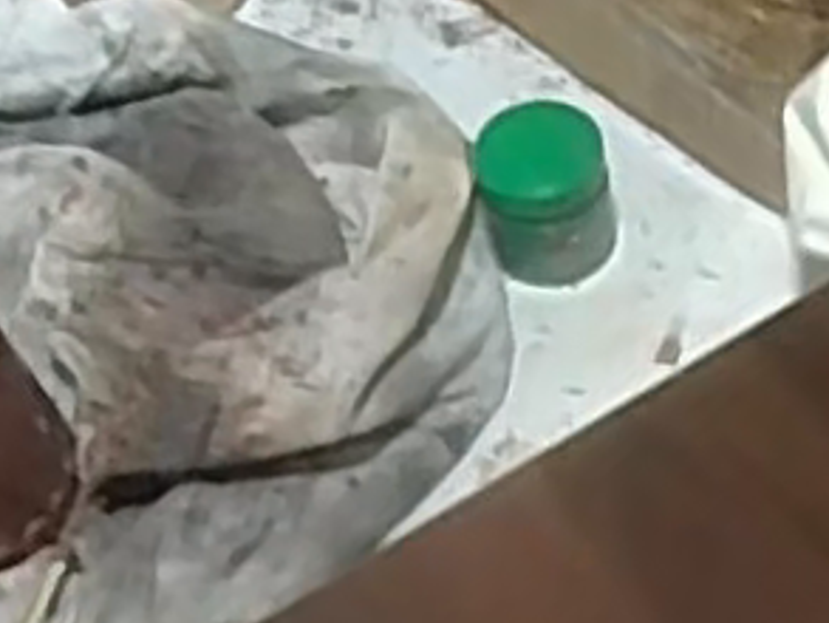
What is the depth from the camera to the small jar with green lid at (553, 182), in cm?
58.9
